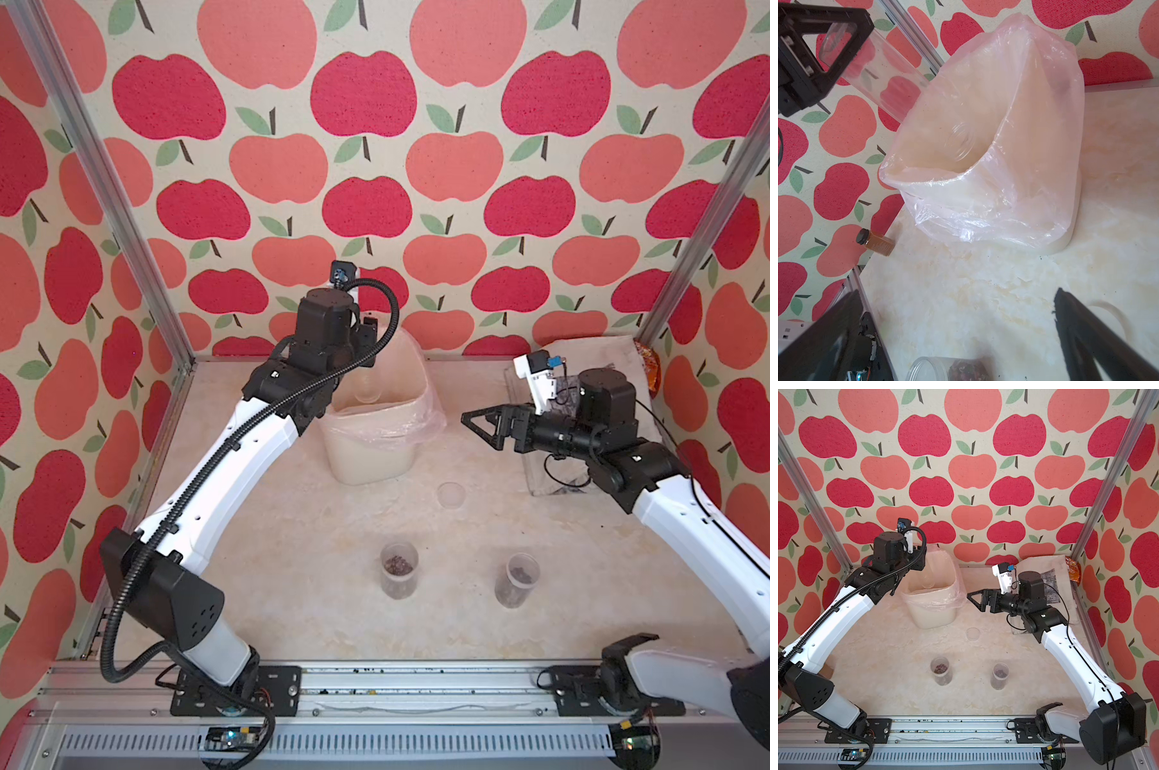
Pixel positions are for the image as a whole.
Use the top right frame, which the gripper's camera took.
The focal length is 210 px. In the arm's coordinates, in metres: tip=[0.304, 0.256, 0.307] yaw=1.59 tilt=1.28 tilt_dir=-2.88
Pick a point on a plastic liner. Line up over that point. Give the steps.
Plastic liner: pixel (996, 211)
Spot straight below the gripper: (1101, 361)
Gap right in the picture ≈ -0.008 m
Gap up in the picture ≈ 0.091 m
Picture right, in the arm's axes = (cos(yaw), sin(yaw)) = (cos(1.59), sin(1.59)) = (-0.019, 1.000)
Picture up, in the arm's axes = (-sin(yaw), cos(yaw)) = (-1.000, -0.019)
Move = gap right * picture right + gap up * picture up = -0.008 * (-0.019, 1.000) + 0.091 * (-1.000, -0.019) = (-0.091, -0.010) m
Goal = tip + move = (0.304, 0.256) + (-0.091, -0.010) = (0.213, 0.246) m
Distance to move = sqrt((-0.091)^2 + (-0.010)^2) = 0.092 m
Lined up to begin with (within 0.02 m)? 0.092 >= 0.02, so no
